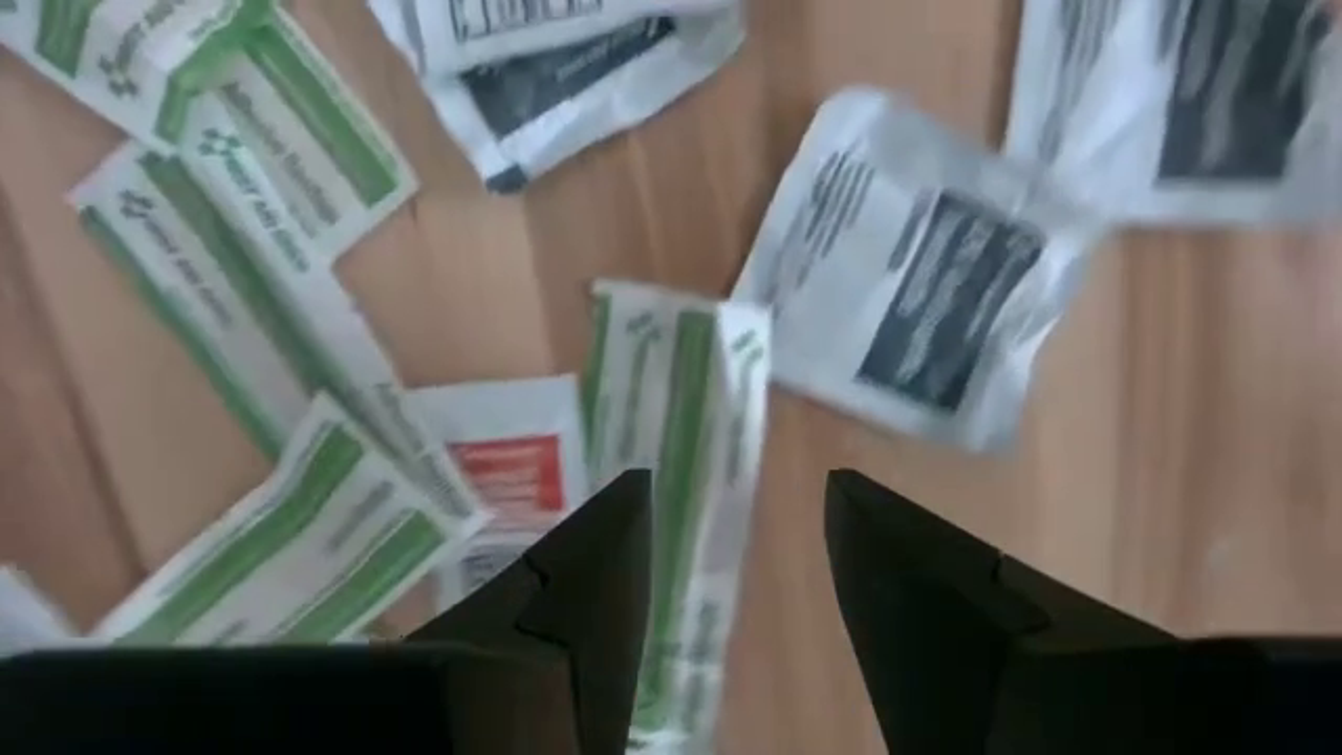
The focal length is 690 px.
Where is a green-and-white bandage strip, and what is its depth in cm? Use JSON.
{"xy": [678, 368], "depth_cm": 12.1}
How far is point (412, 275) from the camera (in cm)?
11.9
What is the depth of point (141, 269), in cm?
11.9
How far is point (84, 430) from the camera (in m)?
0.126
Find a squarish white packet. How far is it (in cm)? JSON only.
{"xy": [915, 265], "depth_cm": 11.7}
